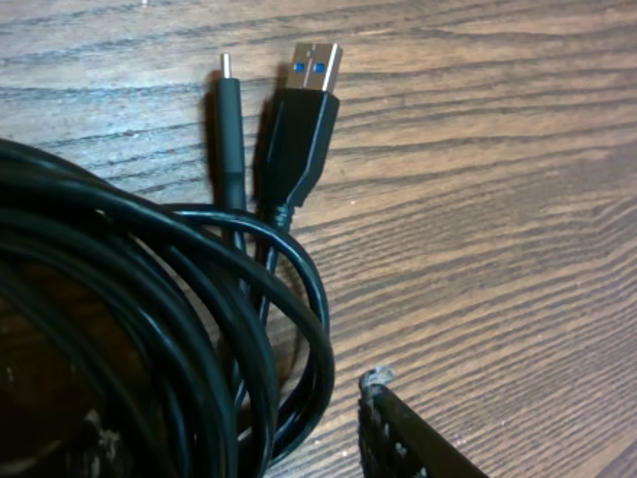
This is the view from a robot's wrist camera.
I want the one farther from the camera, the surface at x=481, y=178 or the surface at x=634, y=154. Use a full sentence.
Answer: Between the surface at x=481, y=178 and the surface at x=634, y=154, the greater distance from the camera belongs to the surface at x=634, y=154.
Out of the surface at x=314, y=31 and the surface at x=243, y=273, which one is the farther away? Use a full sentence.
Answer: In terms of distance to the camera, between the surface at x=314, y=31 and the surface at x=243, y=273 the larger belongs to the surface at x=314, y=31.
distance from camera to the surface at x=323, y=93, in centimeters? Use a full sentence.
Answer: The z-distance from the camera to the surface at x=323, y=93 is 11.6 centimetres.
